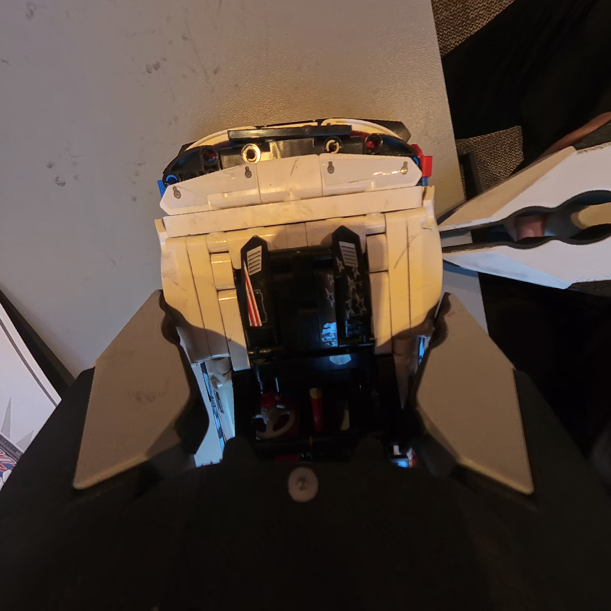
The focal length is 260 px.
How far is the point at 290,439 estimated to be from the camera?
0.112 meters

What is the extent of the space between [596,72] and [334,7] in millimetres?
318

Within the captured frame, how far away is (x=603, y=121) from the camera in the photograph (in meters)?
0.135

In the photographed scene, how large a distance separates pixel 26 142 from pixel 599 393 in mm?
516

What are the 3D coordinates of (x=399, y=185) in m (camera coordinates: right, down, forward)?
(0.037, -0.047, 0.100)

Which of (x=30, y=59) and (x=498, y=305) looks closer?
(x=30, y=59)

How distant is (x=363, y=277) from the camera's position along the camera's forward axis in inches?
4.02

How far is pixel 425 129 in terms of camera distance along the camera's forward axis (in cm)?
13.7

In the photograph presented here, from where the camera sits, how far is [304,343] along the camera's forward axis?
0.361 feet

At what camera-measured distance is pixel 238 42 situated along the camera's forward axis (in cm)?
12.5

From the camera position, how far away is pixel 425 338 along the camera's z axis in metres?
0.119

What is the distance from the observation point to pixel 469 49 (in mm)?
314

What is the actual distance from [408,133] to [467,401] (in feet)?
0.406

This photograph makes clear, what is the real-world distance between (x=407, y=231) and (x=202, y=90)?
0.126m

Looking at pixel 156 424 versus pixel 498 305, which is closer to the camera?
pixel 156 424

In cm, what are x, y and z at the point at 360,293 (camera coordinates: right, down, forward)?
(2.2, -0.5, 10.4)

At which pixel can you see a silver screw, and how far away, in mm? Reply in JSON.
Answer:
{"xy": [302, 480], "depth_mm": 52}

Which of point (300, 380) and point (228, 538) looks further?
point (300, 380)
